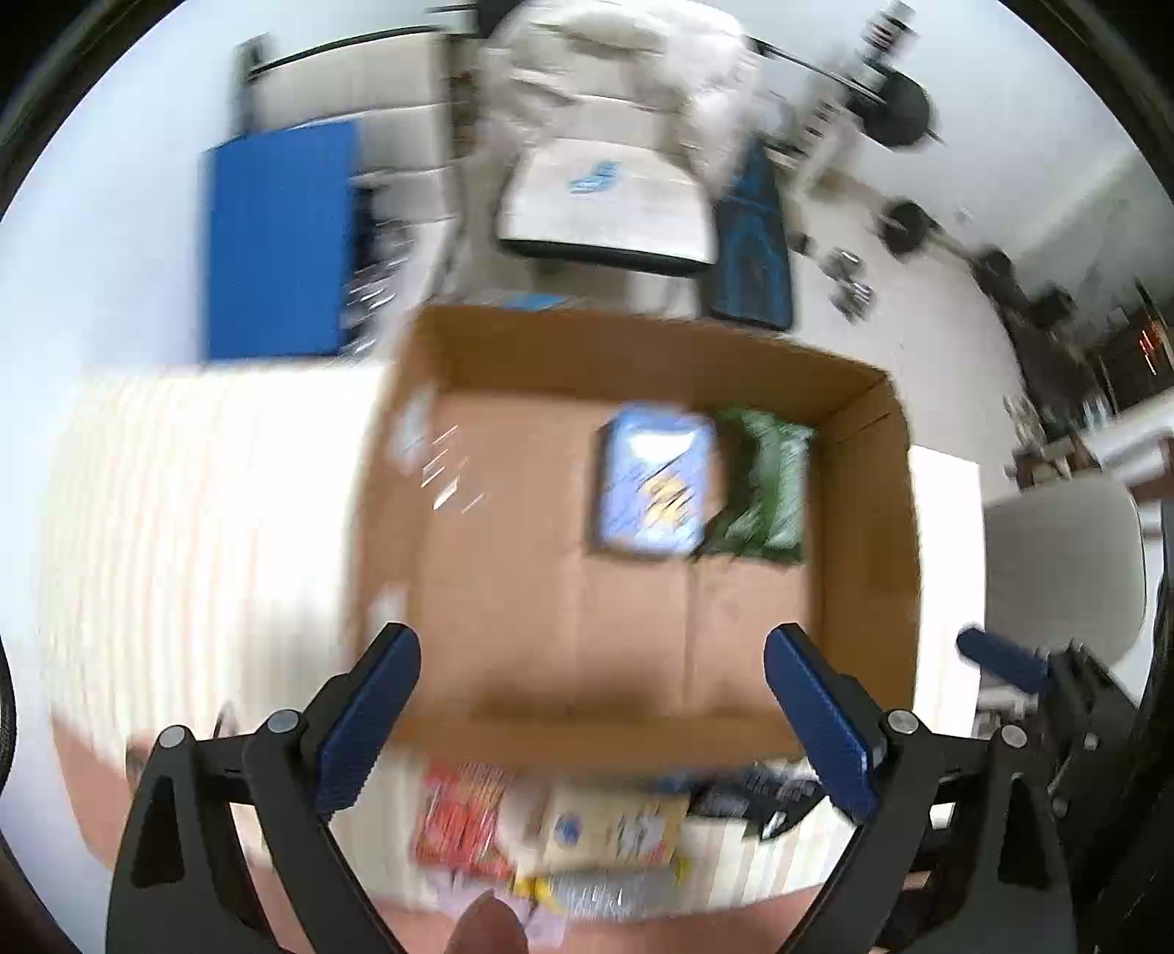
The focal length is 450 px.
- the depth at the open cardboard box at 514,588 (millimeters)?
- 303 mm
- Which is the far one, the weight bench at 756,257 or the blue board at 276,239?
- The weight bench
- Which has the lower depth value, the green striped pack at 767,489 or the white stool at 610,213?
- The green striped pack
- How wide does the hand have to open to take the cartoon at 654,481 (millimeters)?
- 78 mm
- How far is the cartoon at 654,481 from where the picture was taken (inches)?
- 12.0 in
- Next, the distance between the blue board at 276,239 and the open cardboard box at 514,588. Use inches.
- 26.4 in
